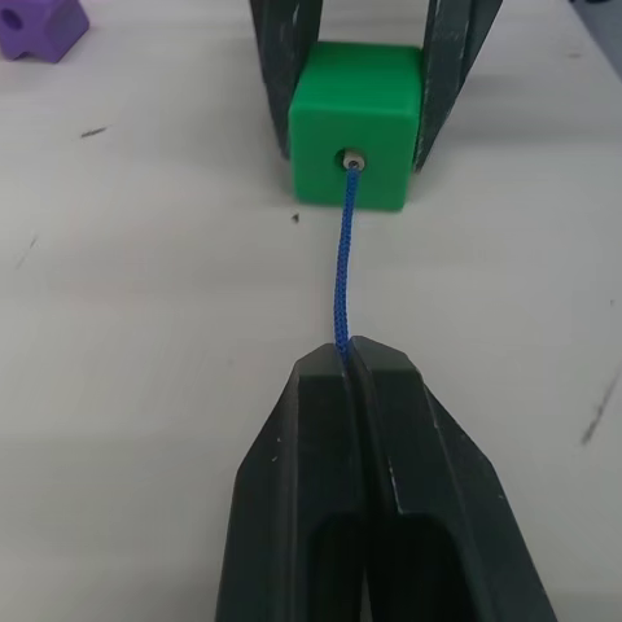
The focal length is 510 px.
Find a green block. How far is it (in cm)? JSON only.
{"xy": [358, 93], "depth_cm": 11.3}
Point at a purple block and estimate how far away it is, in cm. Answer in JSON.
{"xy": [42, 29], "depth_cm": 17.6}
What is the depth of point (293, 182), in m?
0.127
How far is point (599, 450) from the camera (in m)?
0.093
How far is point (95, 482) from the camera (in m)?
0.093
